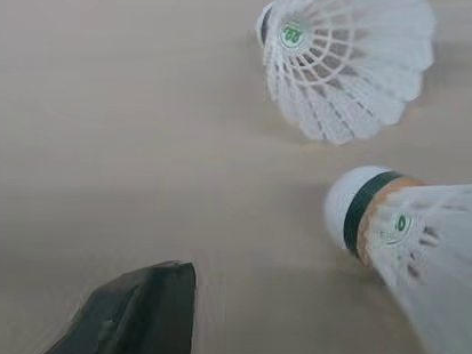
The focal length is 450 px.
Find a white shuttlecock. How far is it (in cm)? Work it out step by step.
Location: (346, 31)
Edge pixels: (264, 64), (433, 27)
Apparent span = √((433 − 264)² + (64 − 27)²) = 173 px
Physical span ≈ 6.0 cm
Distance = focal length × physical span / apparent span = 450 × 6.0 / 173 = 15.6 cm
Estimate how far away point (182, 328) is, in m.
0.083
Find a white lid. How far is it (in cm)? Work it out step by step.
Location: (338, 199)
Edge pixels: (329, 233), (368, 165)
Apparent span = √((368 − 329)² + (233 − 165)²) = 78 px
Physical span ≈ 2.0 cm
Distance = focal length × physical span / apparent span = 450 × 2.0 / 78 = 11.5 cm
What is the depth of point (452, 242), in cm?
9.9
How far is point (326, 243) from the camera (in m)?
0.124
